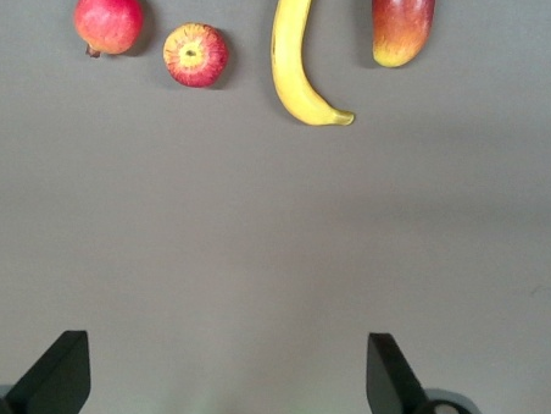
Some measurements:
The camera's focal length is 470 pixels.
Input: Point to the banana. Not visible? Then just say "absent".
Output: x=293, y=45
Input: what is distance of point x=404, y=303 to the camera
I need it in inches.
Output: It's 25.9 inches away.
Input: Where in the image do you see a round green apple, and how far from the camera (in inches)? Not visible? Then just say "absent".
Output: absent
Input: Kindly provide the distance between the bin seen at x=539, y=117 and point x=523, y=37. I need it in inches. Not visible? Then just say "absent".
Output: absent
